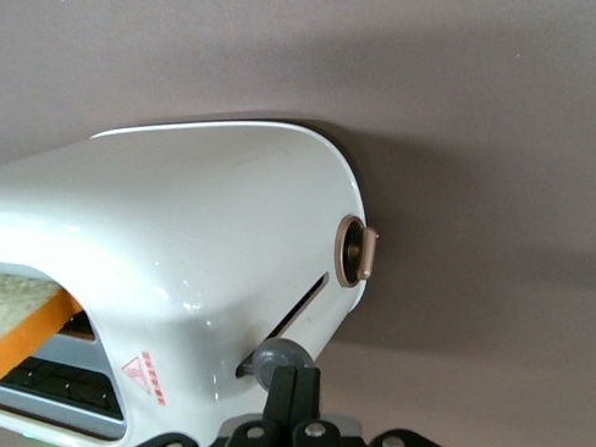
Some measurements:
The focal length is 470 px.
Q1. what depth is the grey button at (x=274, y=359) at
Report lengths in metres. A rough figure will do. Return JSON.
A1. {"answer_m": 0.16}

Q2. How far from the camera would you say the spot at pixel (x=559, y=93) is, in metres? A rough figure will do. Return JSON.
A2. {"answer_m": 0.22}

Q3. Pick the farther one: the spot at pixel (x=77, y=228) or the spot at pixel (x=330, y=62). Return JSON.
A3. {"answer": "spot at pixel (x=330, y=62)"}

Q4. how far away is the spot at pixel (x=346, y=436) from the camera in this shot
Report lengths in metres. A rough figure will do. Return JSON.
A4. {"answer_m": 0.11}

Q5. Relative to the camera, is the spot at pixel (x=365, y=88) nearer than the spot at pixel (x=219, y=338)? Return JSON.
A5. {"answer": false}

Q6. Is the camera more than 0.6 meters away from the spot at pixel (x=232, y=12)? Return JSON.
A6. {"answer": false}

